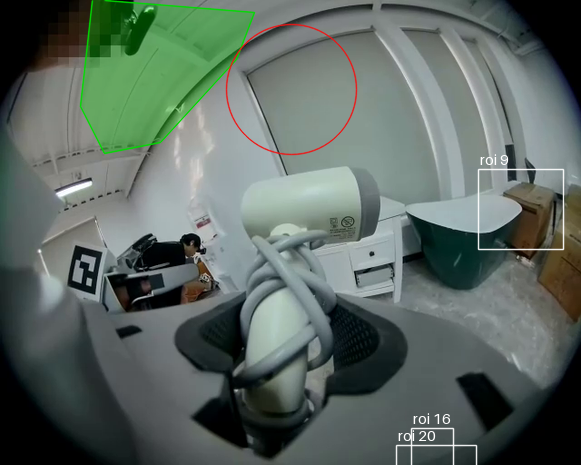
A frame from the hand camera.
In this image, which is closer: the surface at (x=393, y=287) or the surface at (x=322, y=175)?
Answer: the surface at (x=322, y=175)
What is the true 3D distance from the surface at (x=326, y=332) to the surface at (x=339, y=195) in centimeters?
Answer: 9.0 cm
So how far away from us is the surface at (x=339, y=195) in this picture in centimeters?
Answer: 9.8 cm
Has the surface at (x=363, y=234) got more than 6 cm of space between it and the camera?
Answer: yes
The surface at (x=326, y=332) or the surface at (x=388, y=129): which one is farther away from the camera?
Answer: the surface at (x=388, y=129)
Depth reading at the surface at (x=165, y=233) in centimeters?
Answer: 217.7 cm
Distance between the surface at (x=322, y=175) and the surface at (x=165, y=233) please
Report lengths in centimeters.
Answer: 325.0 cm
